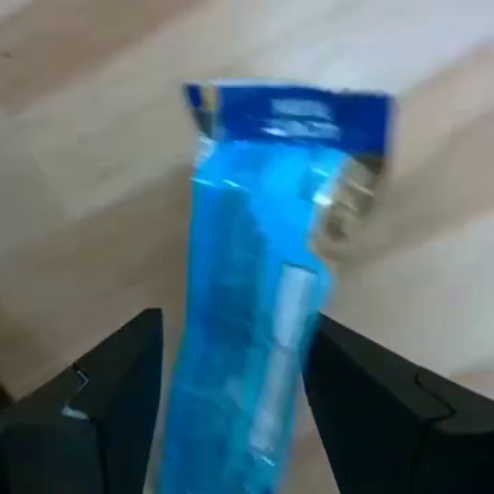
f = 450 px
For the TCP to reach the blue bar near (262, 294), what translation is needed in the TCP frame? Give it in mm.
5 mm to the right, then 16 mm up, then 14 mm back
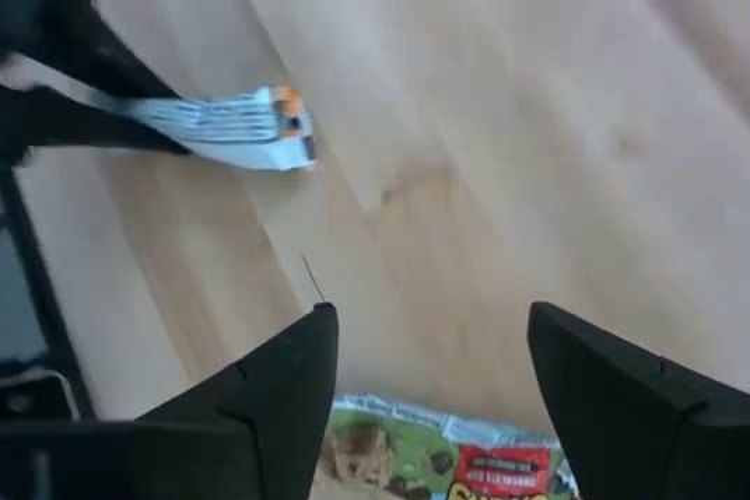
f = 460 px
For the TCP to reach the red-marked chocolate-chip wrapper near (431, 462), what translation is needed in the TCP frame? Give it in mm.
0 mm to the left, then 66 mm down, then 24 mm forward
